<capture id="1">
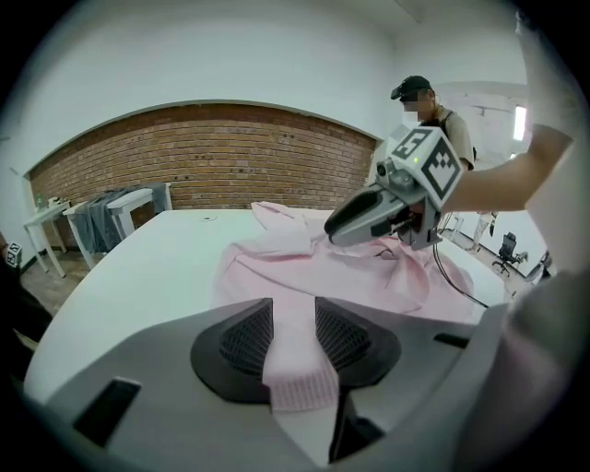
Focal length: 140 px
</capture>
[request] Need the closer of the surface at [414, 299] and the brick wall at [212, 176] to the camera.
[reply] The surface at [414, 299].
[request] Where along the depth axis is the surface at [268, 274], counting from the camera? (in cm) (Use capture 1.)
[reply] About 20.5 cm.
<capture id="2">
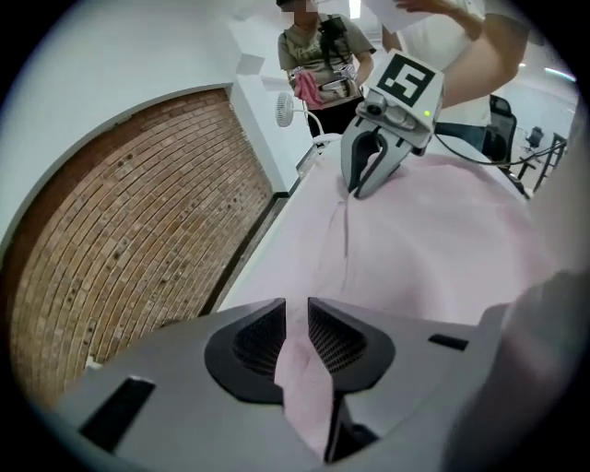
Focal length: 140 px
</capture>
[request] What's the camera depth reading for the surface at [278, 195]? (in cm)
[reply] About 188.5 cm.
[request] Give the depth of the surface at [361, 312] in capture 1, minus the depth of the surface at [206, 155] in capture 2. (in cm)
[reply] -89.5 cm.
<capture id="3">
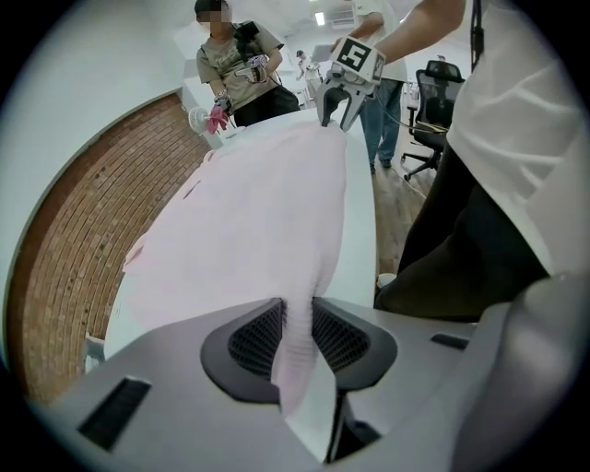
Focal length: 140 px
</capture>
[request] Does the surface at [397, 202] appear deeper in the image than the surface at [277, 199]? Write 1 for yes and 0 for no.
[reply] 1
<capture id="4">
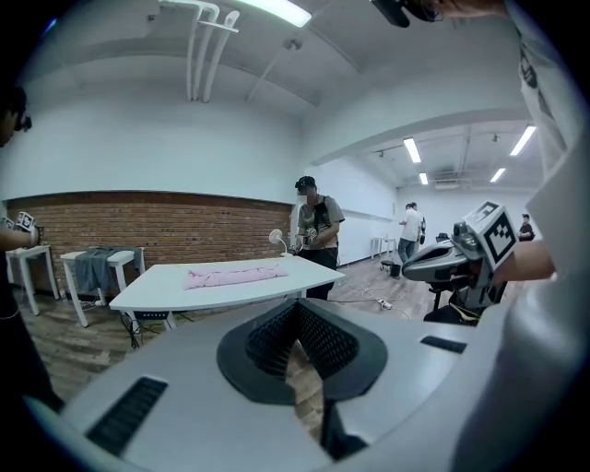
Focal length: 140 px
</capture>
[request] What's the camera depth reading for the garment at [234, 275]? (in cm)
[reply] About 78.2 cm.
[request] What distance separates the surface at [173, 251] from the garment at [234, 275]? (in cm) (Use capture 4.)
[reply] About 132.8 cm.
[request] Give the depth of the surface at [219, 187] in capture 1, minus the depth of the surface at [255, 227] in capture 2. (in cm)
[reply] -39.5 cm.
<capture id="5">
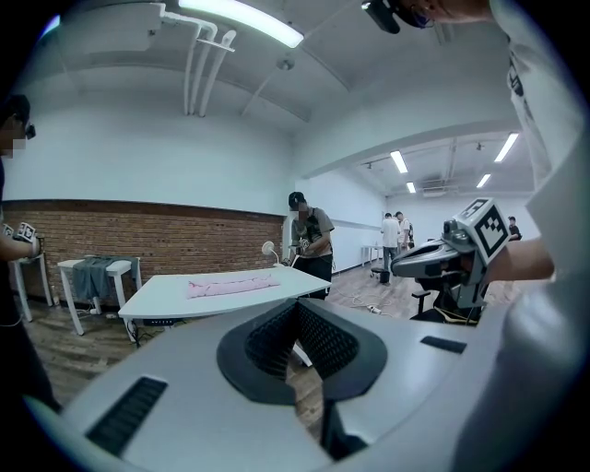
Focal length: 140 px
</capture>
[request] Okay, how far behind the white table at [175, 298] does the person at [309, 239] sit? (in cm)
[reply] About 98.4 cm.
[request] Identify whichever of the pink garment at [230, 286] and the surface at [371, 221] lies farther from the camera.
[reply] The surface at [371, 221].
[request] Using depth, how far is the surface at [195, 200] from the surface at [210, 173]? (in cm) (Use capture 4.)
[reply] About 39.7 cm.
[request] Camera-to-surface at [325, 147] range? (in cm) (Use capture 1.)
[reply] About 132.3 cm.
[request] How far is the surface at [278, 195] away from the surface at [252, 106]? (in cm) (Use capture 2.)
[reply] About 112.5 cm.
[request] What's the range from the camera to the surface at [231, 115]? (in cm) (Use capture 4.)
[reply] About 158.8 cm.
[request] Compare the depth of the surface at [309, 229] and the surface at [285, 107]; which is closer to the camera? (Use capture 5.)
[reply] The surface at [309, 229].
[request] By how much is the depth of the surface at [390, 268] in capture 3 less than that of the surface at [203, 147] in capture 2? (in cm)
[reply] 15.5 cm.
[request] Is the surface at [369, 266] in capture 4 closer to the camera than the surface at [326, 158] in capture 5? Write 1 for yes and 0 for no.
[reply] 0
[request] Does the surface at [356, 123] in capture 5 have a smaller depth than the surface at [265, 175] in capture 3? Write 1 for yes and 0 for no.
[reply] 0
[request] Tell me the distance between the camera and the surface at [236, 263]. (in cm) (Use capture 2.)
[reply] About 134.4 cm.
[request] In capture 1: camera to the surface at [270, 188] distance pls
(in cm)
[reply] About 134.9 cm.
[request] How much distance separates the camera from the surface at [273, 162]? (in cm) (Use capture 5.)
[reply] About 227.9 cm.
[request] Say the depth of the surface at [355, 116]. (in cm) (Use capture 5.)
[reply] About 146.7 cm.
